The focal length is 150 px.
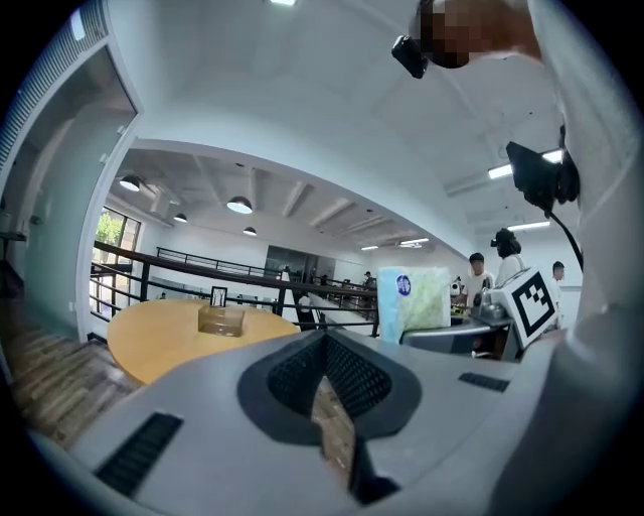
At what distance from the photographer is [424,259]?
484.6 centimetres

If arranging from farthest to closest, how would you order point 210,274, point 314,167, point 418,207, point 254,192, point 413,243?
point 413,243
point 254,192
point 418,207
point 314,167
point 210,274

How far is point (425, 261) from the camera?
189.38 inches

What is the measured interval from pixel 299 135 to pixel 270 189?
10.199 ft

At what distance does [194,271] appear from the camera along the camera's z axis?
100.2 cm

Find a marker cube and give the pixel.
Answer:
(534, 297)

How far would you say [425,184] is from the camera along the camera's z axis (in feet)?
7.203

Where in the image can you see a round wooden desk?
[161,338]

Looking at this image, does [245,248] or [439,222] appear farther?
[245,248]

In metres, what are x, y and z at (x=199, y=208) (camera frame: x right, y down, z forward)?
(-4.222, -1.694, 4.291)

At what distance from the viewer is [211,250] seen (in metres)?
4.443

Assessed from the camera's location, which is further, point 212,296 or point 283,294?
point 283,294

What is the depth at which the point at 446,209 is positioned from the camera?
8.196 ft

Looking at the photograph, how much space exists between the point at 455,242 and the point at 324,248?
4385mm

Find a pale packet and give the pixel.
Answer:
[414, 299]

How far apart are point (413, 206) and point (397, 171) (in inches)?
21.46

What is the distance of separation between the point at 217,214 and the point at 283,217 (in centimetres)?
233.7

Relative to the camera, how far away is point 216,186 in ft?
11.952

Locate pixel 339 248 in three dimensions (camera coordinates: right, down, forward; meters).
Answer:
(0.734, -0.362, 6.292)

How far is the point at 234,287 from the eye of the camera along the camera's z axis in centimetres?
444.4
